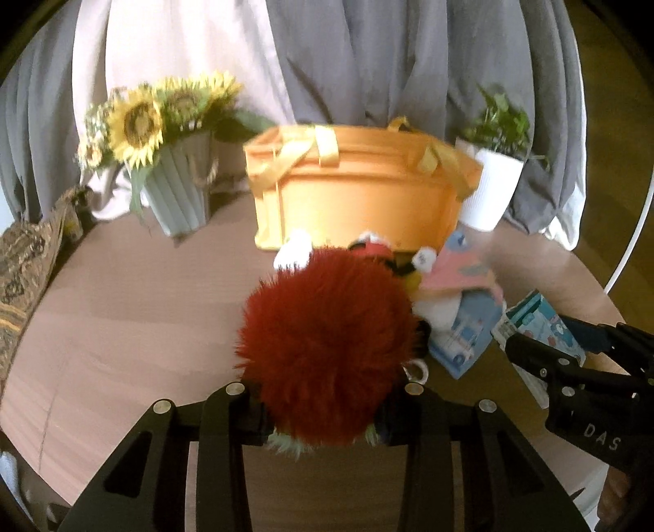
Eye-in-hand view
[INFO] estimated 3D distance, the surface at (268, 95) to the surface at (446, 209): 369mm
[INFO] the surface at (268, 95) vs the surface at (191, 158) farther: the surface at (268, 95)
[INFO] sensor-to-surface at (336, 405) distance: 70mm
[INFO] the surface at (420, 306) z-depth: 209mm
